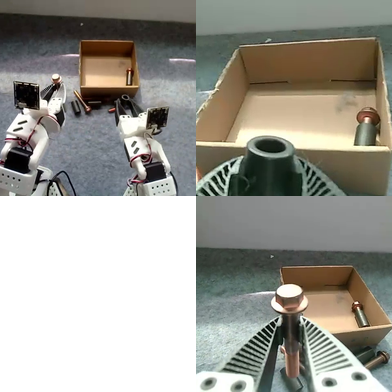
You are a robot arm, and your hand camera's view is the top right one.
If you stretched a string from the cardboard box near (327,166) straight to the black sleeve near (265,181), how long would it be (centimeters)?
approx 11.3 cm
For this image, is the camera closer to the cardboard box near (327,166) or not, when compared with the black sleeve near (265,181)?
Nope.
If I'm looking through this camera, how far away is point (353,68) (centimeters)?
Maybe 32.6 cm.
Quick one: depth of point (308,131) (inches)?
11.2 in, roughly.
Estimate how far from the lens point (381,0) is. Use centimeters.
The camera is 41.4 cm from point (381,0).
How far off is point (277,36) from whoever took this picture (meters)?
The camera is 0.462 m from point (277,36).
